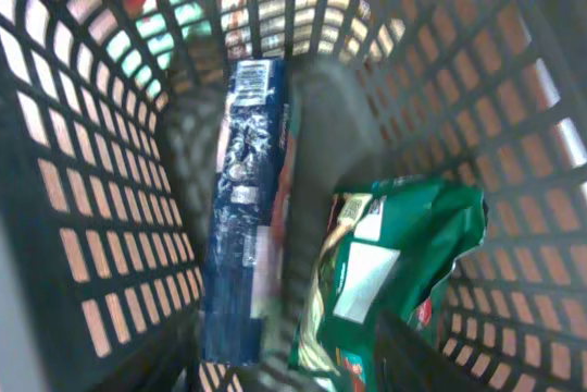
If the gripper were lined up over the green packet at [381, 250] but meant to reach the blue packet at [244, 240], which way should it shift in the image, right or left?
Left
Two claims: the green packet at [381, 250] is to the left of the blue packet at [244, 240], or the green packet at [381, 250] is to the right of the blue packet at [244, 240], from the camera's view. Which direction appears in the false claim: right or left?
Left
